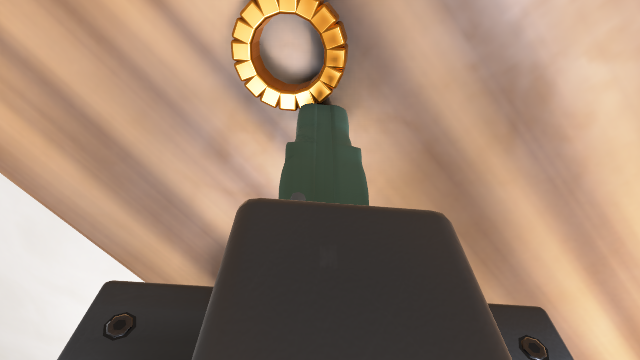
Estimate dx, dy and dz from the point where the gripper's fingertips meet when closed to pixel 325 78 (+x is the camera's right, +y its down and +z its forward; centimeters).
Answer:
(0.1, -1.7, -1.1)

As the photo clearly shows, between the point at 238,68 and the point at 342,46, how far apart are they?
0.047m

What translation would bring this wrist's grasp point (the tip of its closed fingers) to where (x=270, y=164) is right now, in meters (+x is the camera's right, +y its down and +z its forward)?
(-0.028, 0.019, 0.030)

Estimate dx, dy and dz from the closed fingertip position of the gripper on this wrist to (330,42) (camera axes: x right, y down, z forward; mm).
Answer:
(3, -30, -19)

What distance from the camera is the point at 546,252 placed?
20.1 cm

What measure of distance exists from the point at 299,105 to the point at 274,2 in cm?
4.3

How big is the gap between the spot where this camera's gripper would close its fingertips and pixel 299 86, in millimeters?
19

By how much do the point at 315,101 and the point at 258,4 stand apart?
46 mm

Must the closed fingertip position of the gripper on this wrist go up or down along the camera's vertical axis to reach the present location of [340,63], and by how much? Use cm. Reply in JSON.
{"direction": "up", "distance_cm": 2.2}

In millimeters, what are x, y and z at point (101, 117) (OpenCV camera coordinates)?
(-120, -34, 196)

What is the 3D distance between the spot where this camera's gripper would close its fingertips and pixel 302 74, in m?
0.025

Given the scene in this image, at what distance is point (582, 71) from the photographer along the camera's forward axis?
0.503 ft

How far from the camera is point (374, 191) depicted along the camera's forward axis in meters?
0.196

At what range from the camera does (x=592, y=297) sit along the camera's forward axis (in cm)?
21.2

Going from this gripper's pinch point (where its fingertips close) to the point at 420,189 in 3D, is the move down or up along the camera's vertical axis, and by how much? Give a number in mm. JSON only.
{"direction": "down", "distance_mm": 33}

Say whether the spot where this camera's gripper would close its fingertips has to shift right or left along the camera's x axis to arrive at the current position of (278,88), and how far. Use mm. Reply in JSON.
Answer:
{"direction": "left", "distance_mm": 20}

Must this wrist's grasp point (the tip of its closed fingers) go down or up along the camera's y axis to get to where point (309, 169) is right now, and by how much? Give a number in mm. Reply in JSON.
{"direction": "down", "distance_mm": 24}

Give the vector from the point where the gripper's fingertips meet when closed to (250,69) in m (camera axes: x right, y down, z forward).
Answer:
(-0.032, -0.021, -0.009)

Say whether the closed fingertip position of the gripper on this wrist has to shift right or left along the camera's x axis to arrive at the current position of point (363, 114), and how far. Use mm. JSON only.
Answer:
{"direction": "right", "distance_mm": 21}

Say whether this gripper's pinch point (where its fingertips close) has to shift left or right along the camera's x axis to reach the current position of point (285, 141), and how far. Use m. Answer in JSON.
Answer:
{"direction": "left", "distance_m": 0.019}
